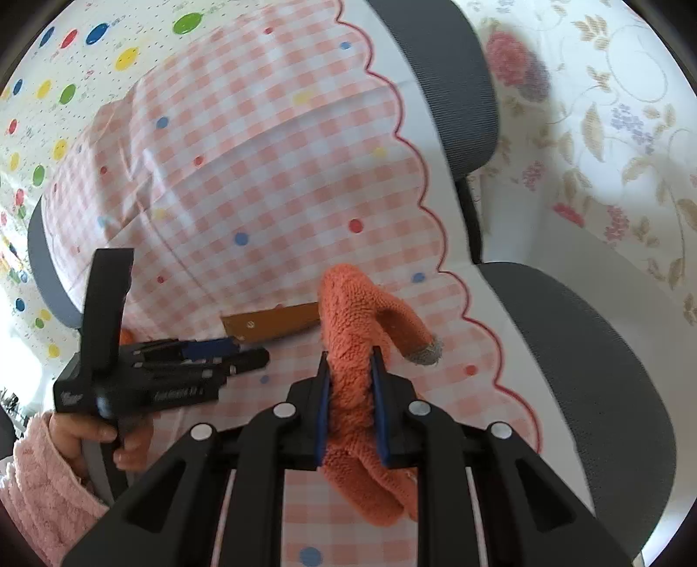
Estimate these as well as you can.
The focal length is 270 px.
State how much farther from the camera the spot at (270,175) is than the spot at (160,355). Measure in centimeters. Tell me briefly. By about 4.0 cm.
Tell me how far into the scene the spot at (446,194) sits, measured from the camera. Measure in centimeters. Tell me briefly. Looks like 23.7 cm.
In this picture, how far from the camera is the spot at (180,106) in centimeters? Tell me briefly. Roughly 18.2 cm from the viewpoint.
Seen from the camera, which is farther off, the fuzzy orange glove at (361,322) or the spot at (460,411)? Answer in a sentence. The more distant is the spot at (460,411).
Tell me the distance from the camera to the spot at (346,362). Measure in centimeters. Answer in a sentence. Its depth is about 10.2 cm.
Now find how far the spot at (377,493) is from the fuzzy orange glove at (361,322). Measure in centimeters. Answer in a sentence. It's about 7.4 cm.
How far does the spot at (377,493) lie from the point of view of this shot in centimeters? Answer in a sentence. It's about 8.3 cm away.
